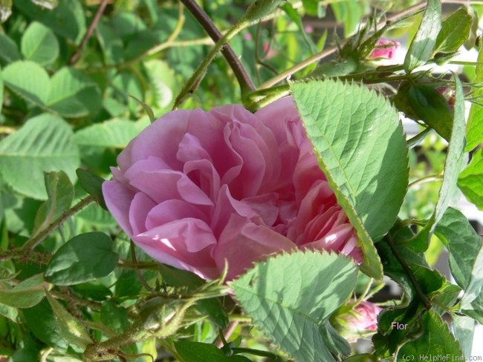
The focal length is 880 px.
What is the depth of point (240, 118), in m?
0.271
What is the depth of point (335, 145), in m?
0.239
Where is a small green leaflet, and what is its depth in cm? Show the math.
Pixel: (82, 260)
Edge pixels: (45, 276), (112, 246)
Apparent size = sqrt((112 - 45)^2 + (276 - 246)^2) = 73 px
Actual size ≈ 2.4 cm
Depth = focal length * actual size / apparent size = 880 * 2.4 / 73 = 28.9 cm
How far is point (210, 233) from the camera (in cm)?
25.4
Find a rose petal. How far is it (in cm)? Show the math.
Pixel: (247, 245)
Edge pixels: (212, 254), (284, 237)
Apparent size = sqrt((284 - 212)^2 + (254 - 237)^2) = 74 px
Actual size ≈ 2.1 cm
Depth = focal length * actual size / apparent size = 880 * 2.1 / 74 = 25.0 cm
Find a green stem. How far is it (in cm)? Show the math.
Pixel: (206, 63)
Edge pixels: (173, 108), (241, 21)
Apparent size = sqrt((241 - 173)^2 + (108 - 21)^2) = 110 px
Actual size ≈ 3.9 cm
Depth = focal length * actual size / apparent size = 880 * 3.9 / 110 = 31.2 cm
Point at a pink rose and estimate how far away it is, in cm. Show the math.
Pixel: (225, 189)
Edge pixels: (105, 182), (334, 198)
Apparent size = sqrt((334 - 105)^2 + (198 - 182)^2) = 230 px
Actual size ≈ 6.8 cm
Depth = focal length * actual size / apparent size = 880 * 6.8 / 230 = 26.0 cm
